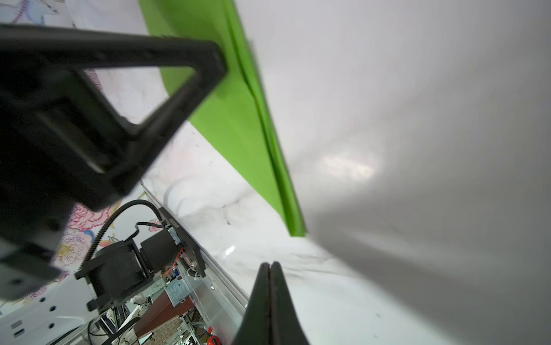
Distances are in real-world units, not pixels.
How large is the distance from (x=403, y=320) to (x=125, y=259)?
1.301ft

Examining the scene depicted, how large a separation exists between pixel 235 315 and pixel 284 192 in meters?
0.29

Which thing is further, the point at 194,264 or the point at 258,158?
the point at 194,264

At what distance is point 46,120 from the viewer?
66 millimetres

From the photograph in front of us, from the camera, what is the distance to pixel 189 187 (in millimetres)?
230

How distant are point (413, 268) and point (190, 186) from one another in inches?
8.46

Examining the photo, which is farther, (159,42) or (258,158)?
(258,158)

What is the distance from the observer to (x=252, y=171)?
116mm

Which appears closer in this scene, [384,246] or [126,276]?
[384,246]

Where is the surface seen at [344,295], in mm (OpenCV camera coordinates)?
(40, 64, 100)

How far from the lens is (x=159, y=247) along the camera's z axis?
36.4 cm

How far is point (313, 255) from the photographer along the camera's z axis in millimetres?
107

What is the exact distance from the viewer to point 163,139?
0.10 meters

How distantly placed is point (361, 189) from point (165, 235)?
411mm

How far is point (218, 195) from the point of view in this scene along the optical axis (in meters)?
0.17

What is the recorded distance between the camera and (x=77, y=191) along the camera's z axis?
0.265ft

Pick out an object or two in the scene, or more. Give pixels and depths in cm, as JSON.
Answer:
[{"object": "small pale printed card", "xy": [178, 292], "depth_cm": 67.8}]

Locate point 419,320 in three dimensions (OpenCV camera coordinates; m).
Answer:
(0.058, 0.057, 0.074)
